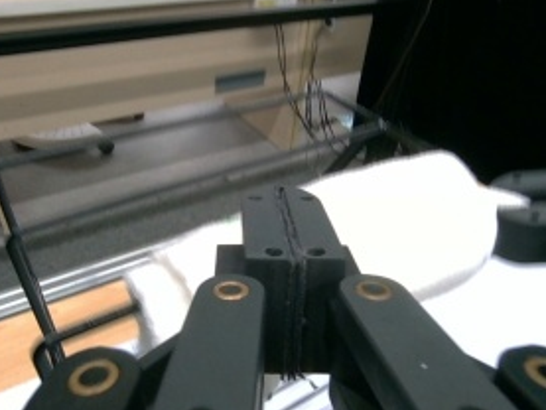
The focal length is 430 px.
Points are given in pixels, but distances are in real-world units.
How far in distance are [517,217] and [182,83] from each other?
141.7cm

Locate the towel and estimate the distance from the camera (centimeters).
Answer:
[409,219], 15.0 centimeters

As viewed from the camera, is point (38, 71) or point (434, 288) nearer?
point (434, 288)

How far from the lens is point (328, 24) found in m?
1.617

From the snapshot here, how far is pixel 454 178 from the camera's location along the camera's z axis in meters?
0.167

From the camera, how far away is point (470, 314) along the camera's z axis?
49.1cm

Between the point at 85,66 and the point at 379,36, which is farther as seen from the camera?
the point at 379,36

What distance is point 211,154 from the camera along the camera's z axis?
6.038 feet

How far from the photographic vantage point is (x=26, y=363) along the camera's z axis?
39.7 centimetres

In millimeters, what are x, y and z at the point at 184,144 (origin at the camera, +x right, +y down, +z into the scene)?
(-399, -269, 1887)

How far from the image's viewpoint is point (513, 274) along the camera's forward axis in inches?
21.58

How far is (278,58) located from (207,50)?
30.3 cm

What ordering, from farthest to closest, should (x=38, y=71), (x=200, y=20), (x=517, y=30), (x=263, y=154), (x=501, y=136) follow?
(x=263, y=154)
(x=501, y=136)
(x=517, y=30)
(x=38, y=71)
(x=200, y=20)

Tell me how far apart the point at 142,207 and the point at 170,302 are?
1.483 m

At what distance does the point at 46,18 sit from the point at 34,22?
0.032 metres

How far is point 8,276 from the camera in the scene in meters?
1.202

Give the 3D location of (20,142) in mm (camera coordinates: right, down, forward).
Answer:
(-1010, -248, 1618)

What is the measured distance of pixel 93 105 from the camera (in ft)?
4.283
